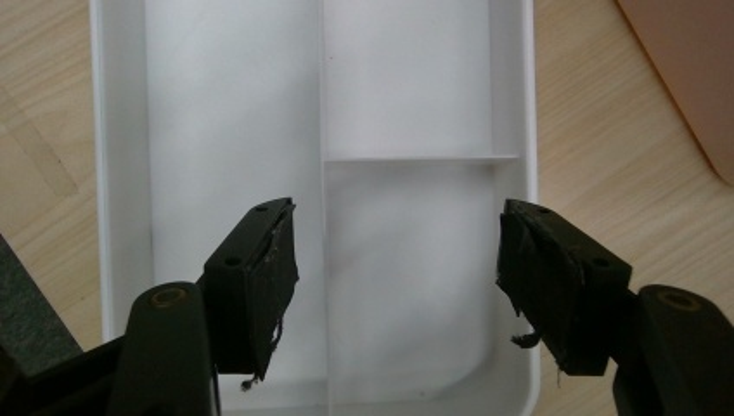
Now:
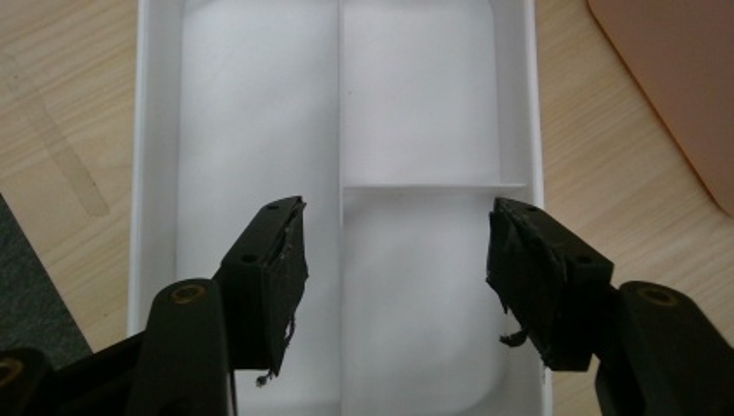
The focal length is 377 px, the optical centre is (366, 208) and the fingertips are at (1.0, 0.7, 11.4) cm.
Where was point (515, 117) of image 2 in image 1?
[508, 82]
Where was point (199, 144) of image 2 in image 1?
[170, 118]
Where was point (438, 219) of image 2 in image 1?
[427, 192]
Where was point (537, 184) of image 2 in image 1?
[531, 156]
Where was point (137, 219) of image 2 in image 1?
[105, 211]
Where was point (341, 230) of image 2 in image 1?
[324, 207]
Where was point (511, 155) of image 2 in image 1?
[504, 124]
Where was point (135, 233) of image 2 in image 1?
[104, 225]
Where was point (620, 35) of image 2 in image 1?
out of view
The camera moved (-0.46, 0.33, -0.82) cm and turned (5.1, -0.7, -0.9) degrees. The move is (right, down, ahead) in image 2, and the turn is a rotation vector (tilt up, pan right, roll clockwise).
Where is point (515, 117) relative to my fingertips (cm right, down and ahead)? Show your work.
In image 1: (508, 82)
Lens distortion: small
Corrected for the turn = (508, 82) rotated by (-5.1, 0.7, 0.9) degrees = (511, 120)
Disparity in x = 511 - 515 = -4 px, too small to triangulate
Depth by eye ≈ 16.7 cm
Right of the camera = (x - centre x) × depth / focal length = (515 - 366) × 16.7 / 377 = 6.6 cm
Down from the camera = (y - centre y) × depth / focal length = (117 - 208) × 16.7 / 377 = -4.0 cm
Offset = (right, down, depth) - fingertips = (6.6, -4.0, 16.7) - (1.0, 0.7, 11.4) = (5.6, -4.7, 5.3) cm
Between the fingers? no
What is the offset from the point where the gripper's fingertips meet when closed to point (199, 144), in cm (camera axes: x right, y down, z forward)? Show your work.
In image 1: (170, 118)
Lens distortion: small
Corrected for the turn = (170, 118) rotated by (-5.1, 0.7, 0.9) degrees = (180, 150)
Disparity in x = 180 - 199 = -19 px
Pixels from centre = 180 - 366 = -186 px
Depth = (focal length × move right - pixels from centre × move ahead) / disparity = (377 × (-0.46) - (-186) × (-0.82)) / (-19) = (-173.42 - 152.52) / (-19) = -325.94 / (-19) = 17.2 cm
Right of the camera = (x - centre x) × depth / focal length = (199 - 366) × 17.2 / 377 = -7.6 cm
Down from the camera = (y - centre y) × depth / focal length = (144 - 208) × 17.2 / 377 = -2.9 cm
Offset = (right, down, depth) - fingertips = (-7.6, -2.9, 17.2) - (1.0, 0.7, 11.4) = (-8.6, -3.6, 5.8) cm
Between the fingers? no
